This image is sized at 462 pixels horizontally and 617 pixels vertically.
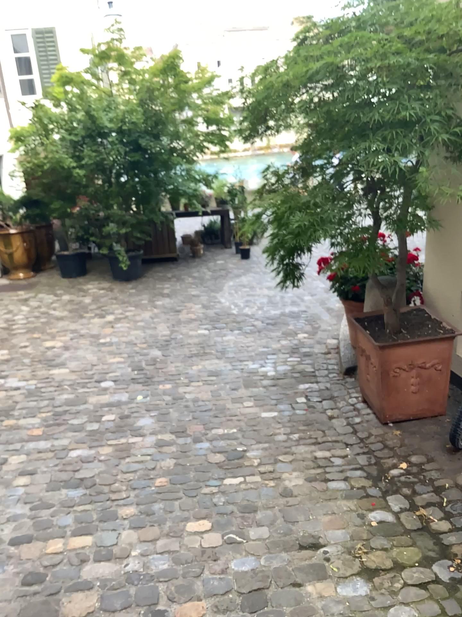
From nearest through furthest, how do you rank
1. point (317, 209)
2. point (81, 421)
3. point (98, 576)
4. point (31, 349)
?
point (98, 576) → point (317, 209) → point (81, 421) → point (31, 349)

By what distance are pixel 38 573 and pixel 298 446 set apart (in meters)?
1.51

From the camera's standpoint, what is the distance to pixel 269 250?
2.64 meters

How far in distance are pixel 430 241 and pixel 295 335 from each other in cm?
169

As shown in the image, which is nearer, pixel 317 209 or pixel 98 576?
pixel 98 576

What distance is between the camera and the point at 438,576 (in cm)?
199

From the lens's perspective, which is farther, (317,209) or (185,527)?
(317,209)

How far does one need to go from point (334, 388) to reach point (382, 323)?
82cm

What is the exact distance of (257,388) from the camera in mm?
3814

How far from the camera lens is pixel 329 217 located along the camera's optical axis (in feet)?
8.13

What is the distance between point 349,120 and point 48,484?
2351 millimetres

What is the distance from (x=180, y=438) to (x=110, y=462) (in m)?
0.45

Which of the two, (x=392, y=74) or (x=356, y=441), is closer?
(x=392, y=74)

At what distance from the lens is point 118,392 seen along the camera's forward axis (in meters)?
3.81

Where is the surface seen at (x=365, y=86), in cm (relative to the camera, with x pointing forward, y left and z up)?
(221, -58, 92)

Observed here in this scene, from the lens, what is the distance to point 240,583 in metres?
2.01

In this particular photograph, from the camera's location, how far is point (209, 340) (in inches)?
193

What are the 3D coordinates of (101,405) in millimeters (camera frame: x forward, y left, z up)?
(3625, 905, -723)

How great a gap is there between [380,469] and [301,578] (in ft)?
2.87

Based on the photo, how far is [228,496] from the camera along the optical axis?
2.55m

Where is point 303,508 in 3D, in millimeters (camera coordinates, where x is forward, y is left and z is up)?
(2428, -344, -971)

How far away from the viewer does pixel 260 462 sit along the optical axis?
9.33 ft

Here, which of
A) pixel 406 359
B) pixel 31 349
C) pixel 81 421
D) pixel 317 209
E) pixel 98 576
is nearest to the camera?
pixel 98 576
